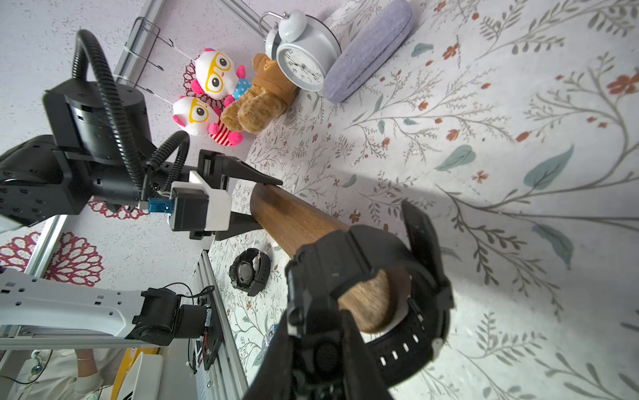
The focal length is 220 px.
lateral offset of the black watch near [249, 270] from the gripper fingers? Roughly is fine.
left 13 cm
What's the depth of the brown wooden stand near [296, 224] in this frame? Roughly is fine.
20 cm
Horizontally speaking, is the brown wooden stand right of the tool tip? Reply YES or NO.
NO
From this vantage point, how far off is the black watch near [249, 270]? Roughly is fine.
42 cm
